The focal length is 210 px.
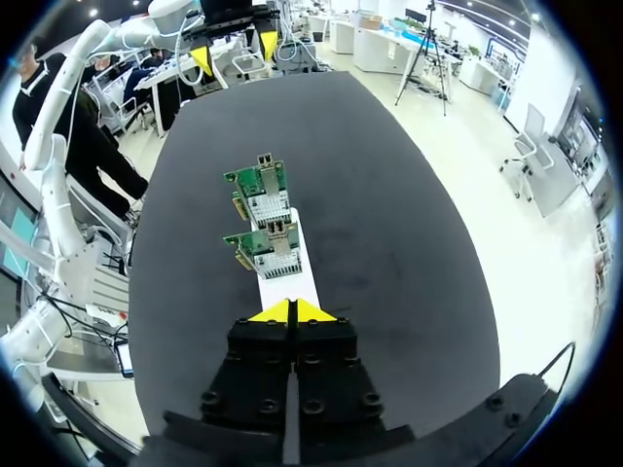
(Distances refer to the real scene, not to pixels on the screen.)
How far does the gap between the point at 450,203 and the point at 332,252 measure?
264 mm

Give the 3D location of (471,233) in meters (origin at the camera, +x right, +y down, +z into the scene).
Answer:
(1.201, 0.045, 1.066)

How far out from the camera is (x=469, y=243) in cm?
28.6

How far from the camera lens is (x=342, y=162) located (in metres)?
0.393

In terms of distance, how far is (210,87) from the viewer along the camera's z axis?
2.288 metres

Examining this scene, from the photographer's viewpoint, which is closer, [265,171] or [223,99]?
[265,171]

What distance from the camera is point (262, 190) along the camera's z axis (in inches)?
9.22

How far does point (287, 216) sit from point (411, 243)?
0.205 metres

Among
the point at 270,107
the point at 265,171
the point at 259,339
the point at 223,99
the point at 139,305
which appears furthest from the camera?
the point at 223,99

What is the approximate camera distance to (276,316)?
0.354ft

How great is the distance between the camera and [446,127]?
5.270ft

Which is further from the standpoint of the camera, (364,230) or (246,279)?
(364,230)

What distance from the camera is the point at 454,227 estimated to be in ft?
1.003

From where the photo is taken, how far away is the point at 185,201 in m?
0.383

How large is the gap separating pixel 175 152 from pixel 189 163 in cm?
9.8

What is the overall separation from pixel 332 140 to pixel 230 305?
1.267 ft

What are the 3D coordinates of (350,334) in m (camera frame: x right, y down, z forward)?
(0.025, 0.052, 0.088)

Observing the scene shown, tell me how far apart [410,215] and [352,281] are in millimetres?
159

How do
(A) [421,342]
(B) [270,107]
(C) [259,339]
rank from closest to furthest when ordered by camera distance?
(C) [259,339]
(A) [421,342]
(B) [270,107]

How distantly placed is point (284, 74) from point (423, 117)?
172.0 cm

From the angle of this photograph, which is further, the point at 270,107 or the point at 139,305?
the point at 270,107

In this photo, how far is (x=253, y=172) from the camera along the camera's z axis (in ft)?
0.683

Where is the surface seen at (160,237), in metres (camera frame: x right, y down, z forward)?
(-0.282, 0.023, 0.348)
